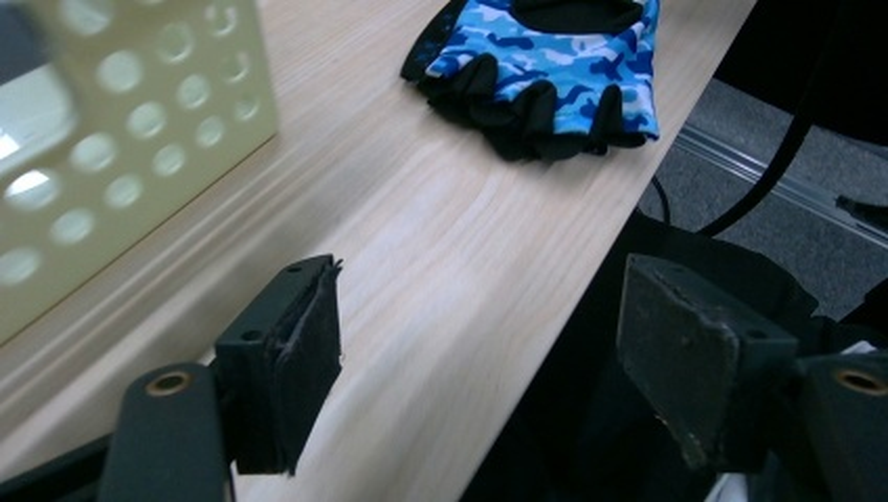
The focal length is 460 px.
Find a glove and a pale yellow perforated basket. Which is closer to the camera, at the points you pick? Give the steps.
Glove: at (530, 67), depth ≈ 18.5 cm
Pale yellow perforated basket: at (158, 65), depth ≈ 11.0 cm
Comparison: 11.0 < 18.5
Answer: pale yellow perforated basket
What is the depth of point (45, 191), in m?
0.10
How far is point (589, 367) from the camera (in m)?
0.27
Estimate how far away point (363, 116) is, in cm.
18.2
